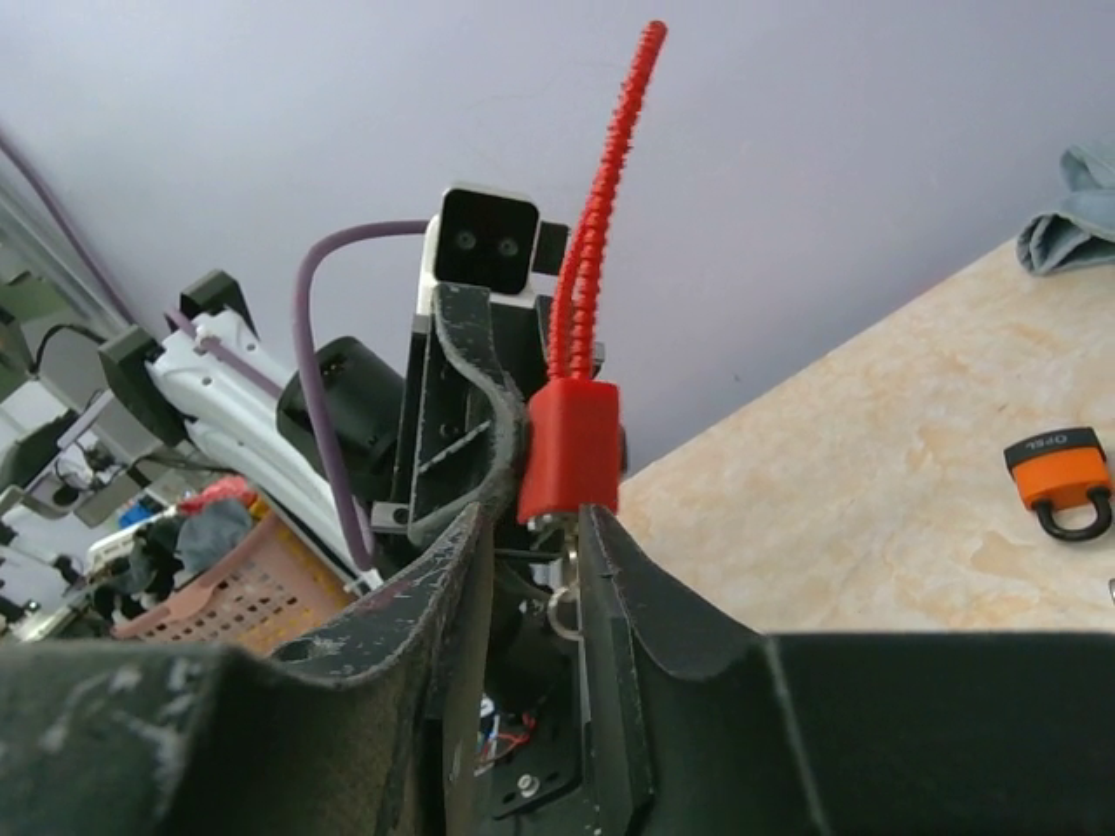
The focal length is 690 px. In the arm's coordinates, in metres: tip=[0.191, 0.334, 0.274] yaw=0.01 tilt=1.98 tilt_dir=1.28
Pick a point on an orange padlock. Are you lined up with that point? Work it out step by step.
Orange padlock: at (1058, 469)
Going straight down, the gripper lands at: (540, 516)
Offset right in the picture: about 0.188 m
Offset up in the picture: about 0.203 m
Picture right, in the arm's axes = (cos(yaw), sin(yaw)) = (cos(0.01), sin(0.01)) = (1.000, 0.010)
Picture up, in the arm's axes = (-sin(yaw), cos(yaw)) = (-0.010, 1.000)
Move = offset right * picture right + offset up * picture up = 0.188 * (1.000, 0.010) + 0.203 * (-0.010, 1.000) = (0.186, 0.205) m
Target = tip + move = (0.191, 0.334) + (0.186, 0.205) = (0.377, 0.539) m
Distance to move = sqrt(0.186^2 + 0.205^2) = 0.277 m
Lined up (within 0.02 m)? 0.277 >= 0.02, so no
